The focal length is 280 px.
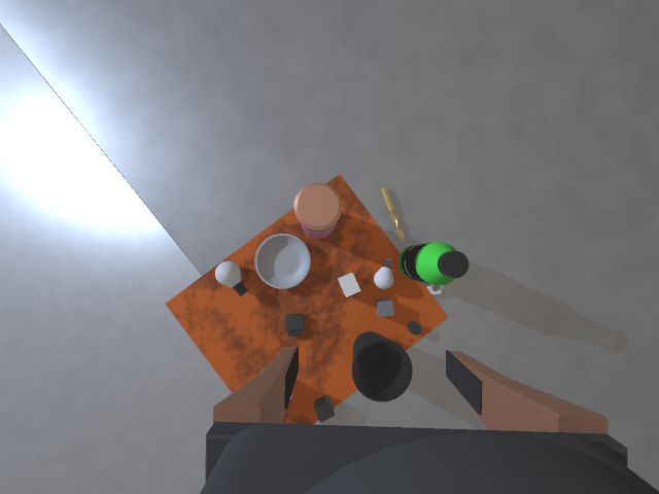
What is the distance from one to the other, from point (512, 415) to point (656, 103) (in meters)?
0.683

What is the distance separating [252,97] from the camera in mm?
444

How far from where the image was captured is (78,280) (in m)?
1.005

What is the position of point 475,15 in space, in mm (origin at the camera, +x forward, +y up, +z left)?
(462, 380, -240)

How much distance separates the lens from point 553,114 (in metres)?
0.460

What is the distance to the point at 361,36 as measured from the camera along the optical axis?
454mm

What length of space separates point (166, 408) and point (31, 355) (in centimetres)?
50.7

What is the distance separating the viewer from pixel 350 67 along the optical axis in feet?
1.481

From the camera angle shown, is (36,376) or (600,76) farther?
(36,376)

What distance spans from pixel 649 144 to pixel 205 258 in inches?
29.28

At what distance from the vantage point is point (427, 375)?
0.437 m

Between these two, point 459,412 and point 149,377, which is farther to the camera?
point 149,377

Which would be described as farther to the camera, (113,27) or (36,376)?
(36,376)

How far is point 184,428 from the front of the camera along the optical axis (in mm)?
999

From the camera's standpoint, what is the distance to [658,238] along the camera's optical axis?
1.505 ft

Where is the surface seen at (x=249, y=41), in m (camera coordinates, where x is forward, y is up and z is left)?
(0.447, 0.327, 0.127)

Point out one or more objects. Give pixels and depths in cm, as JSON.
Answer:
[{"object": "can", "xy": [317, 209], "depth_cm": 30.5}, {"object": "bulb", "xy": [384, 275], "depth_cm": 41.2}, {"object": "bottle", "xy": [432, 262], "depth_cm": 33.1}, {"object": "plug", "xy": [295, 324], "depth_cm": 41.9}, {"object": "bowl", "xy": [282, 260], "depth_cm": 43.1}, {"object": "cup", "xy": [380, 367], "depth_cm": 41.6}]

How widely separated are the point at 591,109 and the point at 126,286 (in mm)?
1337
